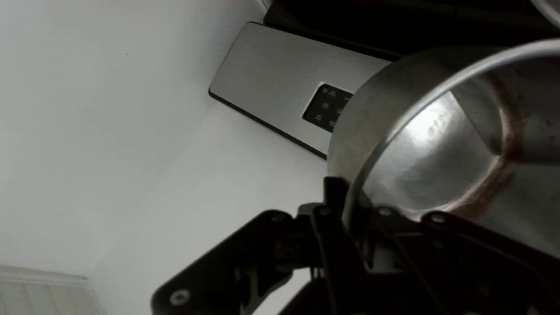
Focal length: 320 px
Seen from the camera, the spot at pixel (176, 282) lies at a depth of 0.086 m.
When the spot at pixel (157, 68) and the spot at pixel (519, 170) are compared by distance to the camera, the closer is the spot at pixel (519, 170).
The camera's distance to the spot at pixel (521, 147) comes out to 0.203 m.
From the viewpoint of this photo, the spot at pixel (183, 104) is 0.672 m away.
Measured from the camera, the spot at pixel (96, 191) is 0.621 m away.
distance from the spot at pixel (521, 147) to the spot at pixel (487, 145) is roughly 0.018 m
